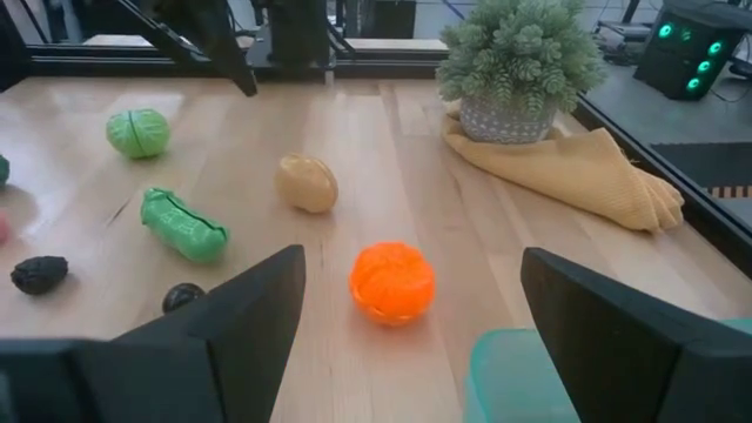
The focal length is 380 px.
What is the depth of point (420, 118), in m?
0.46
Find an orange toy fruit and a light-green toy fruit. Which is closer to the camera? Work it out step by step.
Orange toy fruit: at (393, 286), depth: about 22.1 cm
Light-green toy fruit: at (136, 127), depth: about 34.5 cm
Compare the depths: 22.1 < 34.5
Answer: orange toy fruit
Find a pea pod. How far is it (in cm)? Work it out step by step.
Location: (186, 230)
Opposite edges: (169, 244), (191, 210)
Size in the image = sqrt((191 - 169)^2 + (244 - 210)^2) = 40 px
Real size: about 2.8 cm
Distance = focal length * real size / size in the image = 380 * 2.8 / 40 = 26.6 cm
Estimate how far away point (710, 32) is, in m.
2.44
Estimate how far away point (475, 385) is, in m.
0.16
